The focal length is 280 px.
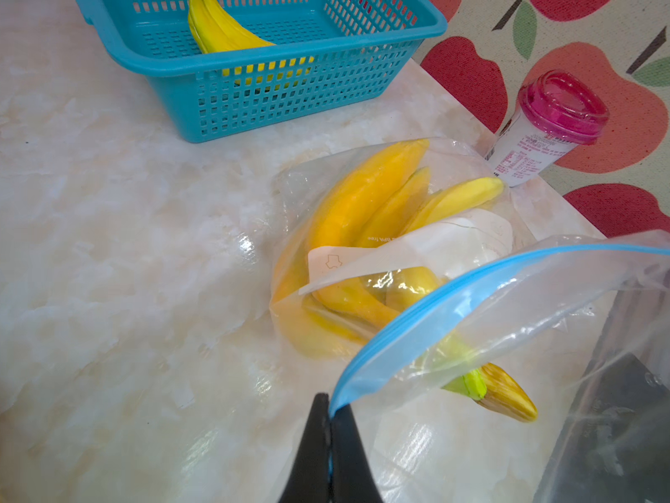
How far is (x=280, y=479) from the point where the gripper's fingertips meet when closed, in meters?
0.147

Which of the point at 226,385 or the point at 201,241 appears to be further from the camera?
the point at 201,241

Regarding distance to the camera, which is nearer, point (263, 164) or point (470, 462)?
point (470, 462)

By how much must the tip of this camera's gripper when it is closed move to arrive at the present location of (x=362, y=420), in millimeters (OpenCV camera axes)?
(22, 77, 131)

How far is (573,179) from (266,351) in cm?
52.6

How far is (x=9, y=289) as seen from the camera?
0.662 feet

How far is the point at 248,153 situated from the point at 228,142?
0.079ft

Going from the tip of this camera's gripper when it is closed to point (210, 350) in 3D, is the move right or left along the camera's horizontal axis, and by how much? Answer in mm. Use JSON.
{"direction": "left", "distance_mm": 96}

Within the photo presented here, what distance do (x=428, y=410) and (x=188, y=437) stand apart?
0.187 metres

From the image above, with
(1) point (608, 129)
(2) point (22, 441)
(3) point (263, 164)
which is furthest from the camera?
(1) point (608, 129)

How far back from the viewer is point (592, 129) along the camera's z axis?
30.4cm

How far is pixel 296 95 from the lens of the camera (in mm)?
303

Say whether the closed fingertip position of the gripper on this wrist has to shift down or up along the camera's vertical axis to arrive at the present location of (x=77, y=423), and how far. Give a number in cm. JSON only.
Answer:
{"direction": "down", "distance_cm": 5.6}

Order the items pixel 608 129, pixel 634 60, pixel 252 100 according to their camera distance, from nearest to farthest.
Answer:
pixel 252 100 < pixel 634 60 < pixel 608 129

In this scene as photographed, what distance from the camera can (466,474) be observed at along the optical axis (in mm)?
231

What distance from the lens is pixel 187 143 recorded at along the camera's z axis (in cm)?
29.4

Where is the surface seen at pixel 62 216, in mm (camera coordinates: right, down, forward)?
(-229, -28, 232)

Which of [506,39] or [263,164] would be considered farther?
[506,39]

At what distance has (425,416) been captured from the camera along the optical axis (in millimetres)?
241

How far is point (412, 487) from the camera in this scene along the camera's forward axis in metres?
0.217

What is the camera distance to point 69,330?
0.201 m

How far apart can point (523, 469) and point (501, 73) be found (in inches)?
19.82

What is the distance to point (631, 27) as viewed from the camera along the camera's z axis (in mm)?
338

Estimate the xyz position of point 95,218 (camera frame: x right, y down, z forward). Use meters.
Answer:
(-0.206, -0.027, 0.238)

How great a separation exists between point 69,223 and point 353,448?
0.286m

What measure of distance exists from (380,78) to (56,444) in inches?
17.26

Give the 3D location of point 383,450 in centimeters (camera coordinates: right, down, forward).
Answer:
(3.7, 14.4, 22.2)
